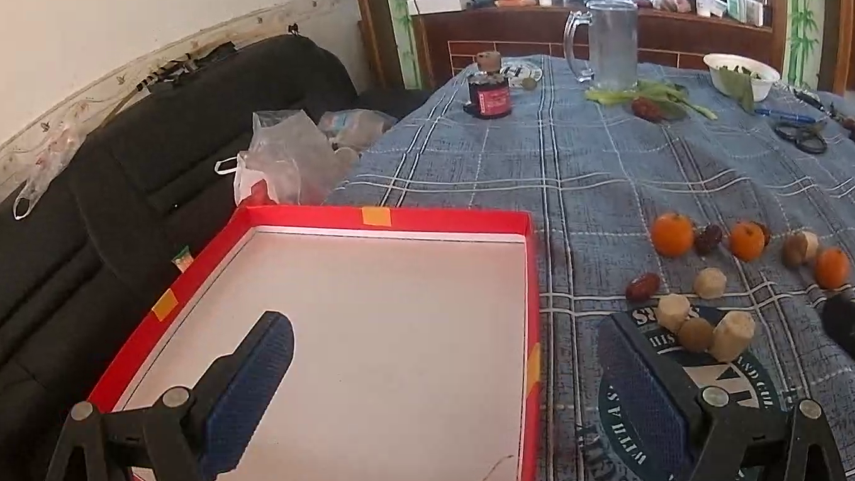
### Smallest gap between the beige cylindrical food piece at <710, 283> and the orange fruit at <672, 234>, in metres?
0.028

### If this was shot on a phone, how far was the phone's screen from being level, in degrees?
52

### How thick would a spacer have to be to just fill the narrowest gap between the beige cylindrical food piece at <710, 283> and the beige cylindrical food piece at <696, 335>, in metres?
0.035

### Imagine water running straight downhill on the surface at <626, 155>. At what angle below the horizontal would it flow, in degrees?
0

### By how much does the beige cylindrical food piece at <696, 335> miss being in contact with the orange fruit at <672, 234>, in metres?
0.072

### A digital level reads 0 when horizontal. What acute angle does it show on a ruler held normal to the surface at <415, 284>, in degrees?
87

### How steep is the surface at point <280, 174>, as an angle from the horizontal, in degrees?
66

